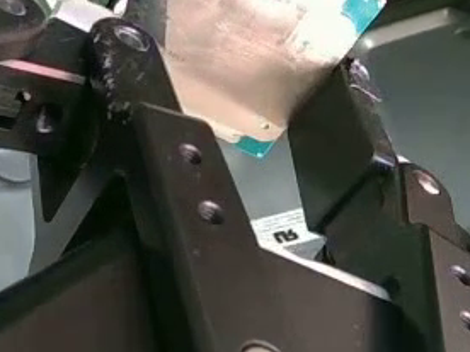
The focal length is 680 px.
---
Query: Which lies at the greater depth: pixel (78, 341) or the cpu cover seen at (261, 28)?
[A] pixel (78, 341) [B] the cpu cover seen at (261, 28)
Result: B
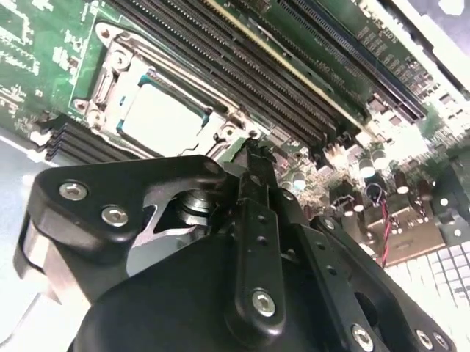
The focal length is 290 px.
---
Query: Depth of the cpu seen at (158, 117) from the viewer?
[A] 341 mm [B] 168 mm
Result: B
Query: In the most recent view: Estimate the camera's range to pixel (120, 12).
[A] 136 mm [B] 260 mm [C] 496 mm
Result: A
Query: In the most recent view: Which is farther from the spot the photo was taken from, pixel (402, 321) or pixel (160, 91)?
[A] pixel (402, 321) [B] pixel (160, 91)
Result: B
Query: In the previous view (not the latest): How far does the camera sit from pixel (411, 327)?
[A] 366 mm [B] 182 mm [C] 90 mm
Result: C
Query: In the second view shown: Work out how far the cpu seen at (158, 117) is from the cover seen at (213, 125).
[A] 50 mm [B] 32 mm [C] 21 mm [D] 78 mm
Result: B
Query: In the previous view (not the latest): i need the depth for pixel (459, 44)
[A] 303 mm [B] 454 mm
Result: A
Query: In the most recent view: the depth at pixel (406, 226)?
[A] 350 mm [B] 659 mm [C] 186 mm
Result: C
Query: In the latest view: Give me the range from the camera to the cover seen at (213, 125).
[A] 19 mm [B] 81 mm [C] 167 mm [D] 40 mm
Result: C
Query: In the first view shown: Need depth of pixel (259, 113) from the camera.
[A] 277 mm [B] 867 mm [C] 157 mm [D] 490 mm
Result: C
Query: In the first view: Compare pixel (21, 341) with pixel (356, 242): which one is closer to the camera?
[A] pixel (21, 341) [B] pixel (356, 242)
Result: A
